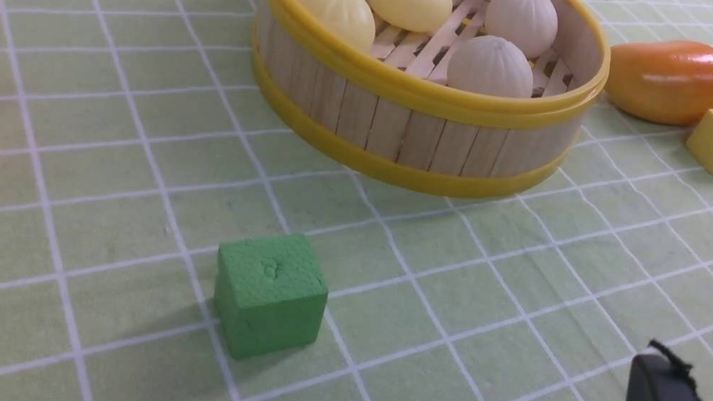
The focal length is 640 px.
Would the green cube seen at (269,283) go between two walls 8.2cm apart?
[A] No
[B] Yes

B

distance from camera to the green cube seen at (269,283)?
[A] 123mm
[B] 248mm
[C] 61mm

B

